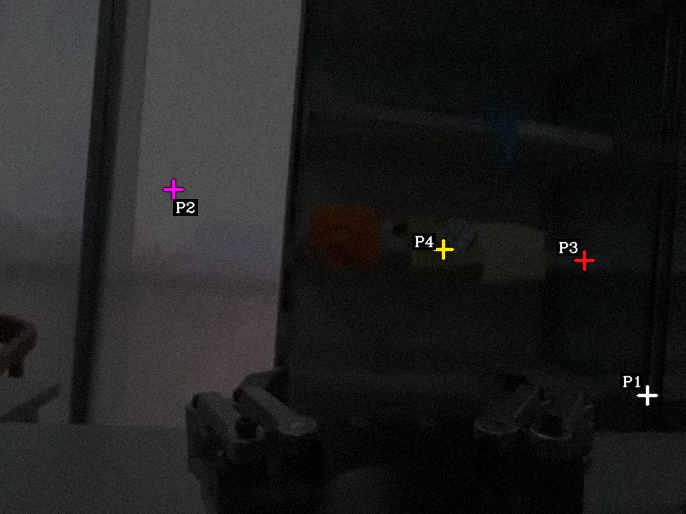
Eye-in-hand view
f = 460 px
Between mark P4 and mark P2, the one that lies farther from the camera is mark P2.
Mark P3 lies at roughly 127 centimeters from the camera.
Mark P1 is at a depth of 116 centimeters.
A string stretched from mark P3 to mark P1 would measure 39 centimeters.
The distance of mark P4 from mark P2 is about 104 centimeters.
